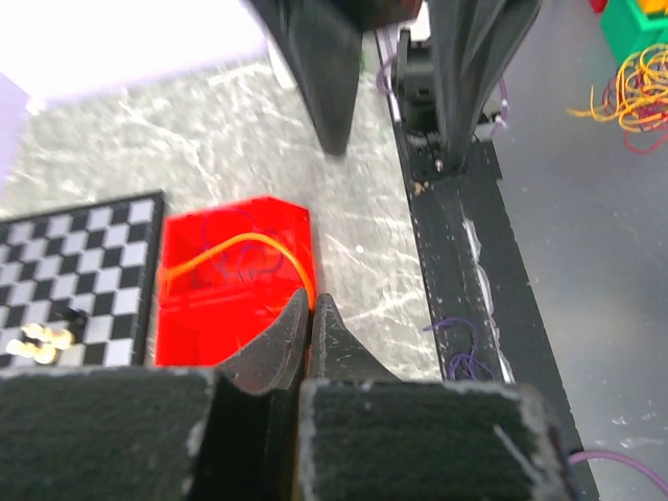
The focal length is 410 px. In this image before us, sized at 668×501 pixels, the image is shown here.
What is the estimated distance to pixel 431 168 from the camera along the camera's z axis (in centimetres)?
55.7

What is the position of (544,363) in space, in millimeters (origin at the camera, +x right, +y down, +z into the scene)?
(227, 118, 434)

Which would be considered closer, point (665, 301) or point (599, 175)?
point (665, 301)

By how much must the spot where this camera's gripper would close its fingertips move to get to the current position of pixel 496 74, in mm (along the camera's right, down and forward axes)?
(80, -98, 33)

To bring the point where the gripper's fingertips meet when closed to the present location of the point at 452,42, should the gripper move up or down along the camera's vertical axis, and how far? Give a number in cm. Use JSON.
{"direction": "up", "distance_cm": 10.1}

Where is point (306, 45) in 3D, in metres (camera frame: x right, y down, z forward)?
(-0.013, -0.103, 0.201)

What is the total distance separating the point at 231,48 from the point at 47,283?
52.1cm

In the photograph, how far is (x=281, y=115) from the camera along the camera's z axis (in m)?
0.668

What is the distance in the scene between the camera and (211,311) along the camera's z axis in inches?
18.84

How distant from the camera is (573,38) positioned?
0.608 m

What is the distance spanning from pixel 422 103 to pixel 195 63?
1.660 ft

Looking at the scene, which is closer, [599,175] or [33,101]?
[599,175]

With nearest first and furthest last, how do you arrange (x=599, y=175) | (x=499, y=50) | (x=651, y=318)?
(x=499, y=50) < (x=651, y=318) < (x=599, y=175)

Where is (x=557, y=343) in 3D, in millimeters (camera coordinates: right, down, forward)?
(244, 98, 440)

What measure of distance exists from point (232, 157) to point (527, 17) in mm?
536

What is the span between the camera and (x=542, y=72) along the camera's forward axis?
1.948ft

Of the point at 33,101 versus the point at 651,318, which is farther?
the point at 33,101

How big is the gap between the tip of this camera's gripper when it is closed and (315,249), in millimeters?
403

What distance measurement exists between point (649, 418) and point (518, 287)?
172 millimetres

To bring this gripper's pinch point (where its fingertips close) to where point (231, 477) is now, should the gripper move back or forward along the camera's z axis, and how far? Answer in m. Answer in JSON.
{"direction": "back", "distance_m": 0.105}

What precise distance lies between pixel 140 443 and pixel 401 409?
20 millimetres

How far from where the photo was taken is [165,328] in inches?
18.24

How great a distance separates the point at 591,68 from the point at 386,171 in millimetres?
329

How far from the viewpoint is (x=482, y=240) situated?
1.658 feet

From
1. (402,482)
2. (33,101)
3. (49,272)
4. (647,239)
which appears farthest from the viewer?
(33,101)

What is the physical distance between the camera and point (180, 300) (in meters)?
0.470

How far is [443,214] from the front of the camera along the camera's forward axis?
53.3cm
